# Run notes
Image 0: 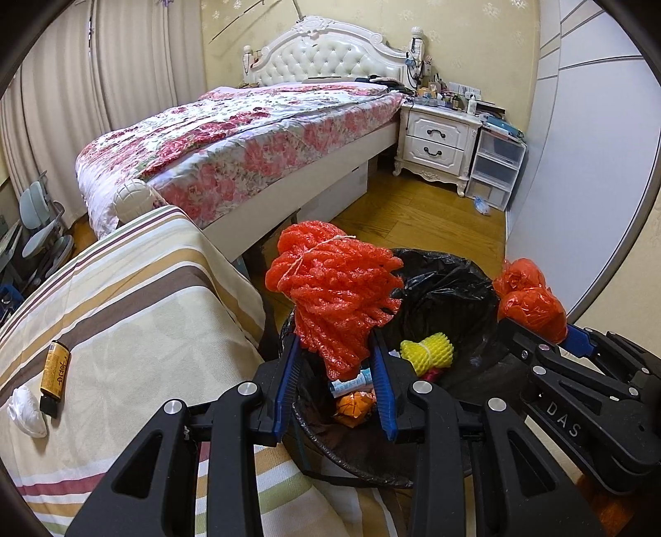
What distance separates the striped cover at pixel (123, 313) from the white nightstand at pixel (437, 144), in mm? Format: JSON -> {"answer_mm": 1720}
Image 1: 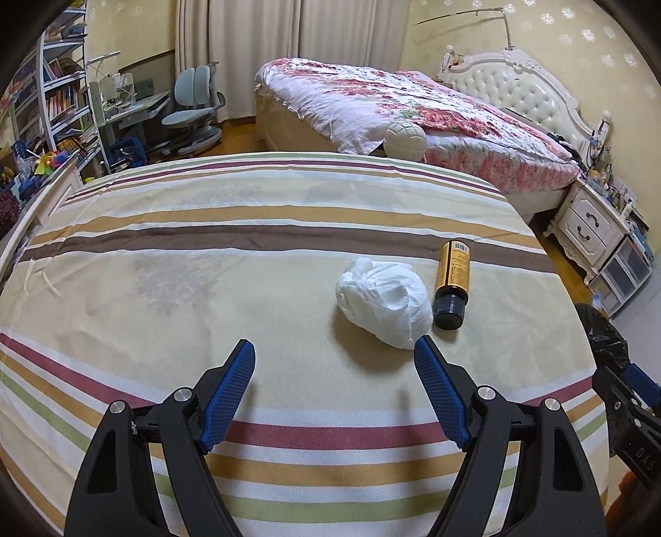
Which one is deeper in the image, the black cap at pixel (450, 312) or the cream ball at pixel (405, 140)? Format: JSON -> {"answer": "cream ball"}
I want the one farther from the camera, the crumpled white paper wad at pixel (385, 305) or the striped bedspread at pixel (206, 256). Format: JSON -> {"answer": "striped bedspread"}
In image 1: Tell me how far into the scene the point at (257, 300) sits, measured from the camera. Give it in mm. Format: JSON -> {"answer_mm": 156}
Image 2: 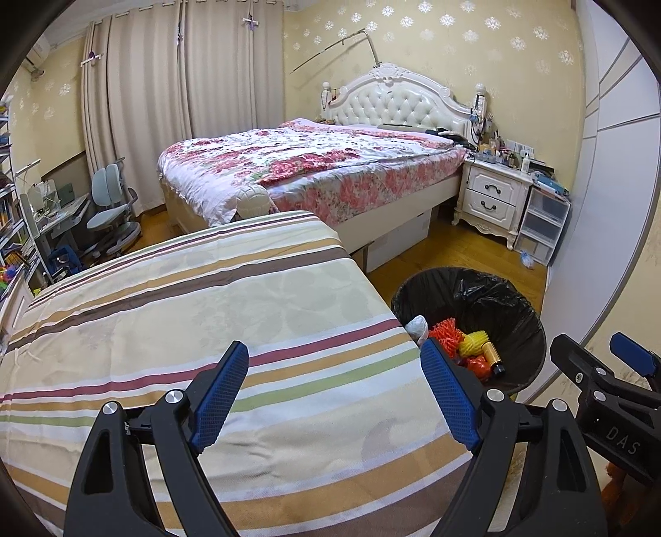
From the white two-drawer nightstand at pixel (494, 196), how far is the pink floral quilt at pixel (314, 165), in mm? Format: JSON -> {"answer_mm": 1383}
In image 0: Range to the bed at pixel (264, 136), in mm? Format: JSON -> {"answer_mm": 647}
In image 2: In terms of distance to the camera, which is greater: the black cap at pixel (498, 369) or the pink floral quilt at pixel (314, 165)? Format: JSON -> {"answer": "pink floral quilt"}
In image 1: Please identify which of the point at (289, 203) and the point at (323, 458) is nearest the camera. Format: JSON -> {"answer": "point at (323, 458)"}
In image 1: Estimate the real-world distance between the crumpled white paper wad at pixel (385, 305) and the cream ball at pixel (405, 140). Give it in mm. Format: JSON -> {"answer_mm": 440}
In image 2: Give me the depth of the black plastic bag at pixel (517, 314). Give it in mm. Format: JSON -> {"answer_mm": 366}
